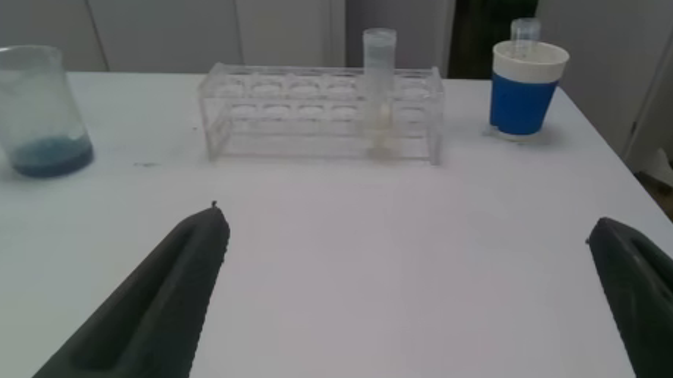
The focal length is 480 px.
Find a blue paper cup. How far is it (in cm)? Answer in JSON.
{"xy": [527, 76], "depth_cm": 48.5}
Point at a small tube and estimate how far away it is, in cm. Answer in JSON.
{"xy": [380, 38], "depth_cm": 44.2}
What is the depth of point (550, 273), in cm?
36.6
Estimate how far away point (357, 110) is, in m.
0.489
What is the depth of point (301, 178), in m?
0.466
